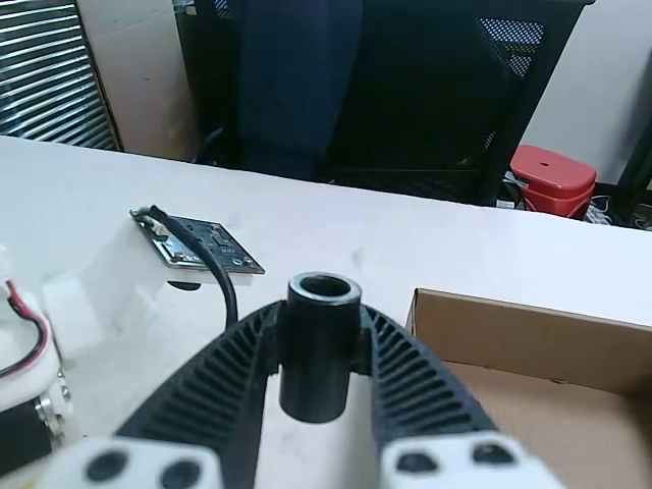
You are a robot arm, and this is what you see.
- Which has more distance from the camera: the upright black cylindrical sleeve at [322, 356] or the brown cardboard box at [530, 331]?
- Looks like the brown cardboard box.
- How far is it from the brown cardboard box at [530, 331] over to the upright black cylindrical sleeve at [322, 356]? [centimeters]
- roughly 17.7 cm
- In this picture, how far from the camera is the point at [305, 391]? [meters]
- 0.131 m or so.
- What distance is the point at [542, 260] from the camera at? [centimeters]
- It's roughly 42.6 cm from the lens.
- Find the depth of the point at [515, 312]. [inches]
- 10.1 in.
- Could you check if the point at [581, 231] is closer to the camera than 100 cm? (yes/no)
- yes
